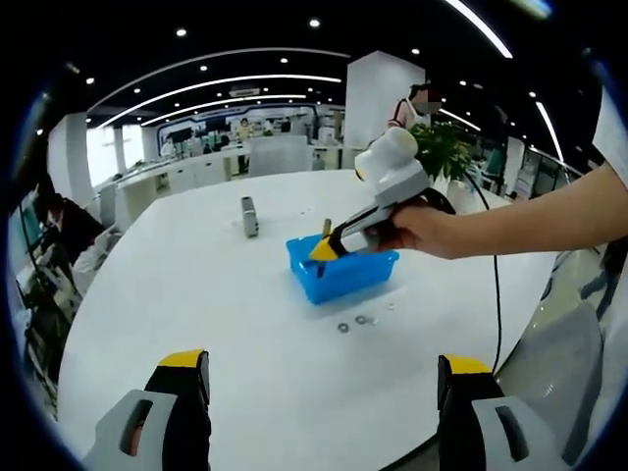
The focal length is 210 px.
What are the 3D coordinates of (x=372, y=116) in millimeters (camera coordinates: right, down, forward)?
(679, -1921, 2430)

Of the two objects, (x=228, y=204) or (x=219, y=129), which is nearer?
(x=228, y=204)

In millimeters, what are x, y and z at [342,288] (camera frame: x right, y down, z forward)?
(29, 58, 321)

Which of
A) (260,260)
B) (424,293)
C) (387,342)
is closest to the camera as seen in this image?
(387,342)

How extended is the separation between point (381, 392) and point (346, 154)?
340.4cm

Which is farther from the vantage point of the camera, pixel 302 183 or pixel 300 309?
pixel 302 183

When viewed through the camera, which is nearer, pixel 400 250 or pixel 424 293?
pixel 424 293

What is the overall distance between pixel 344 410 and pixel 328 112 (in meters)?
5.539

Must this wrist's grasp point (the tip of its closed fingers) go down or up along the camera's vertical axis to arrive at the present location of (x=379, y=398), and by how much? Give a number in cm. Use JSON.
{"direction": "down", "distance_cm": 11.1}

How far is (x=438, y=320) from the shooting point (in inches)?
11.22

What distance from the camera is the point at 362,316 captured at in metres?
0.298

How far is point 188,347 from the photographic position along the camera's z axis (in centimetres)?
22.8

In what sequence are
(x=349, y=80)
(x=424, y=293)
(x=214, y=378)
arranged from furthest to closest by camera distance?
(x=349, y=80), (x=424, y=293), (x=214, y=378)

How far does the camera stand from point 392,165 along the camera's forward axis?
0.604ft

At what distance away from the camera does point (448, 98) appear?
3.168 metres

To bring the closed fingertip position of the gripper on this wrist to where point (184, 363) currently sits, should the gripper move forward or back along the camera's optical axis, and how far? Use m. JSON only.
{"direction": "back", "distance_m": 0.043}

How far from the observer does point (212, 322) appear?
27.3 centimetres

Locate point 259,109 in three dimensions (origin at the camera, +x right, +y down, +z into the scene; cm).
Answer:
(-154.4, -339.9, 392.3)

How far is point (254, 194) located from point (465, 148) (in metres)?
0.804

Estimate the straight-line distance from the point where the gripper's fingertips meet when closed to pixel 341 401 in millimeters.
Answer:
135

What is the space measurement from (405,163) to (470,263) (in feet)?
1.248

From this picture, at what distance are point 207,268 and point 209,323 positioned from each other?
0.146 metres

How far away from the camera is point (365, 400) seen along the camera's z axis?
19.0cm

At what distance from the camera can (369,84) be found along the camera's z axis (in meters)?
2.222

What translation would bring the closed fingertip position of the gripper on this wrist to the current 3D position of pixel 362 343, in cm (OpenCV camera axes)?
(4.8, 6.6, 14.3)

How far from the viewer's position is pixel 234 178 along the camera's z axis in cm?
287.5

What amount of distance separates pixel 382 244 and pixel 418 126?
2.045 ft
